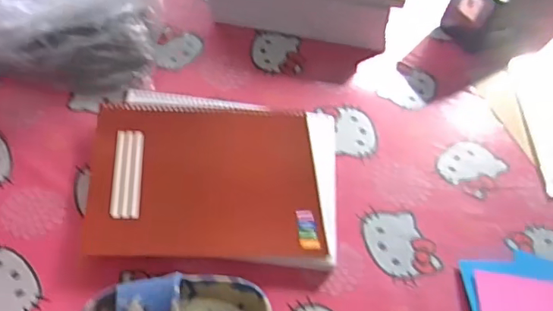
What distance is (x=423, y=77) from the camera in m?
0.758

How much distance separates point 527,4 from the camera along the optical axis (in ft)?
2.568

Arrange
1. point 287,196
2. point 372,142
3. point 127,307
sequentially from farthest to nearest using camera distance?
point 372,142 > point 287,196 > point 127,307

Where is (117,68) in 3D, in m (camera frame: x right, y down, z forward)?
(-0.203, -0.110, 0.658)

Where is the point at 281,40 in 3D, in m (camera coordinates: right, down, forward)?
(0.003, -0.161, 0.762)

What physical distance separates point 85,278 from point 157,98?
240 mm

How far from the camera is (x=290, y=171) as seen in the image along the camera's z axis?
1.961 feet

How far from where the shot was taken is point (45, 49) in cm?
62.4

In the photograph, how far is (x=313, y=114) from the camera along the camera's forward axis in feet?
2.203

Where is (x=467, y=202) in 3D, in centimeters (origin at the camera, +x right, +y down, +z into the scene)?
(21.7, 5.6, 64.1)

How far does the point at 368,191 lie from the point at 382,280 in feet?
0.365

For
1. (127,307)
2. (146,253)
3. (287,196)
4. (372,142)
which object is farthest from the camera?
(372,142)

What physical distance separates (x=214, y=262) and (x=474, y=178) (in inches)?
13.29

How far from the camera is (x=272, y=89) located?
703 mm

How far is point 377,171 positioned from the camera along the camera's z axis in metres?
0.646

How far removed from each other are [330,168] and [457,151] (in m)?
0.177

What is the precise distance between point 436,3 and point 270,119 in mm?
397

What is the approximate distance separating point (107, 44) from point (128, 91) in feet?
0.211

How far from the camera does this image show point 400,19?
86.8 cm

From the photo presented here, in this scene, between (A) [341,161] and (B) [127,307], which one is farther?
(A) [341,161]

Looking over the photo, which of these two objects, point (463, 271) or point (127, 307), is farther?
point (463, 271)

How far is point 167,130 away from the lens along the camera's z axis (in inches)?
23.76

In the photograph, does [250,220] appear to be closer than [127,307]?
No
